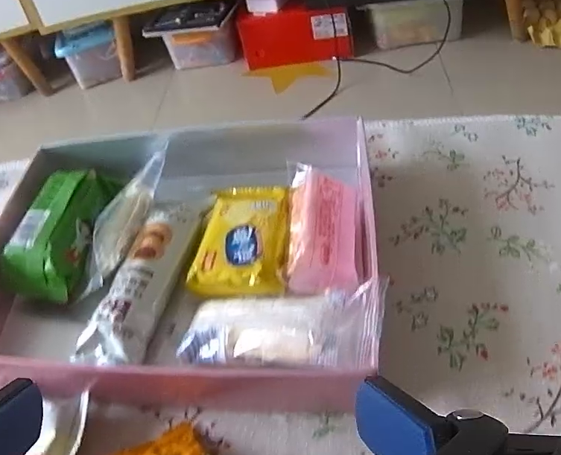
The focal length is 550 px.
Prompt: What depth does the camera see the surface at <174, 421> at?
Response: 28.6cm

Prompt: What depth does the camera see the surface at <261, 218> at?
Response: 34.9cm

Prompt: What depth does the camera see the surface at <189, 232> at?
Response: 35.3cm

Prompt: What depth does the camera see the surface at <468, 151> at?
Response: 40.2cm

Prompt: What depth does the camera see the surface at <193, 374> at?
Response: 25.5cm

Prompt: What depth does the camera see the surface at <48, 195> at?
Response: 36.5cm

